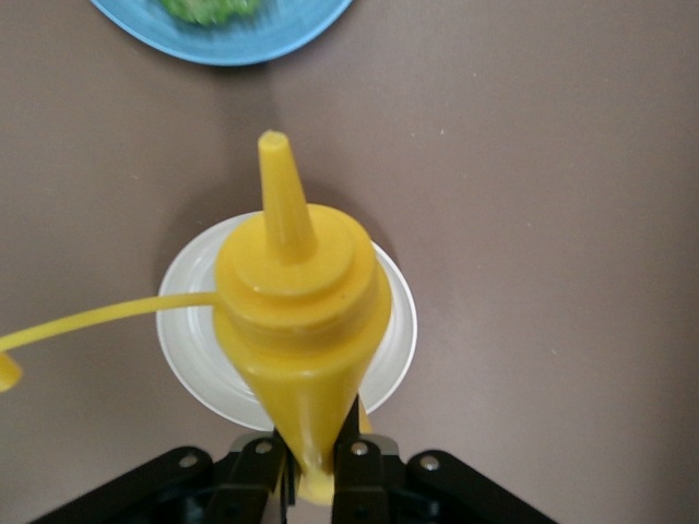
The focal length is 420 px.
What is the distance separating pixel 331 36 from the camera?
26.8 cm

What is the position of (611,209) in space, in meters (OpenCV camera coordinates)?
(0.200, -0.042, 0.323)

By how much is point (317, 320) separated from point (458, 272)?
0.266 meters

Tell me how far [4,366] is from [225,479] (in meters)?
0.334

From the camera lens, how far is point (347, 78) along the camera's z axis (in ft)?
0.911

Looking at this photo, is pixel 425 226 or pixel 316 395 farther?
pixel 425 226

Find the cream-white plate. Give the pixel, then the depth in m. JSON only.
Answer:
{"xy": [398, 329], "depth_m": 0.336}

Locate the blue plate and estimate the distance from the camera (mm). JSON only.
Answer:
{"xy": [273, 34], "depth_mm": 251}

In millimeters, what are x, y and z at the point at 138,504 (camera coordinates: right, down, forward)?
(-48, 54, 94)

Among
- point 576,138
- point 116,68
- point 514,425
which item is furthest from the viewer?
point 514,425

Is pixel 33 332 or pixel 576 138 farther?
pixel 33 332

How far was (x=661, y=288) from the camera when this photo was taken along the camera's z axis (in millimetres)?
355

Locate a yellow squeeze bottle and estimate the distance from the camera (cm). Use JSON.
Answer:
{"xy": [300, 306], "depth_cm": 9.2}

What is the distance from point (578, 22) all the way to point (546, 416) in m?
0.338

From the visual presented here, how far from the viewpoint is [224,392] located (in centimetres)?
35.7

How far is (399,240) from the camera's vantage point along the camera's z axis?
32.6 cm

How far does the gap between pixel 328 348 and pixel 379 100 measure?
229mm

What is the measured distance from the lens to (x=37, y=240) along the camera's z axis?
31.3 centimetres

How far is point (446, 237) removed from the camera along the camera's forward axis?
0.327 meters

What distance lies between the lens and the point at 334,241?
0.096 metres
